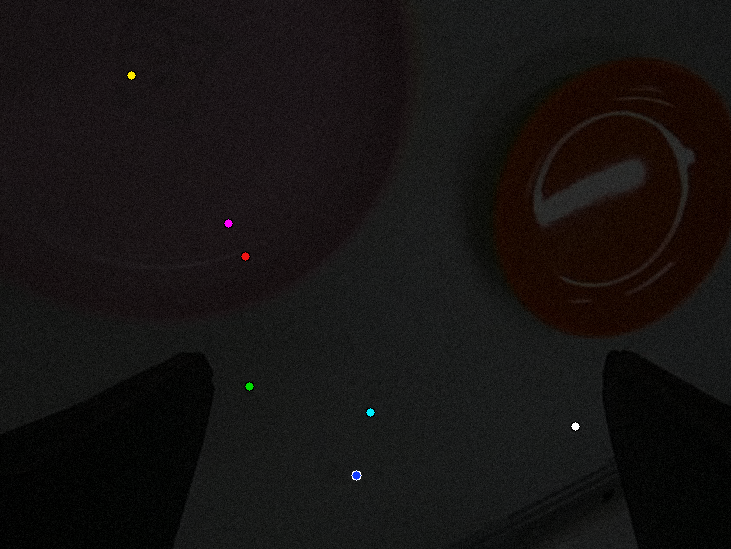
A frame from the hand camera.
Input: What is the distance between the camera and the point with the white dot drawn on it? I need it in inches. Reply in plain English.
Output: 16.4 inches.
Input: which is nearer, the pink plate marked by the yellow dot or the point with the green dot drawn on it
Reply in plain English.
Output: The pink plate marked by the yellow dot, I think.
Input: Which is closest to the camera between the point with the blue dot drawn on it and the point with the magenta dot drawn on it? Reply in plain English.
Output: The point with the magenta dot drawn on it.
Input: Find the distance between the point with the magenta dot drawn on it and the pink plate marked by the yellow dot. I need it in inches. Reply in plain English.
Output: Estimated: 2.9 inches.
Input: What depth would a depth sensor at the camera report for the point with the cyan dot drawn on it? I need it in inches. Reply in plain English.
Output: It's roughly 15.0 inches from the lens.
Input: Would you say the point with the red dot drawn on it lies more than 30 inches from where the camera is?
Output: no
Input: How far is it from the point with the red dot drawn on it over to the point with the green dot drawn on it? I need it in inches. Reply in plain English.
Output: They're about 3.2 inches apart.
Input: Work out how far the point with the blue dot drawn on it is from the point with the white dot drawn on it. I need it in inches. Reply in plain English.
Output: That's roughly 5.6 inches.
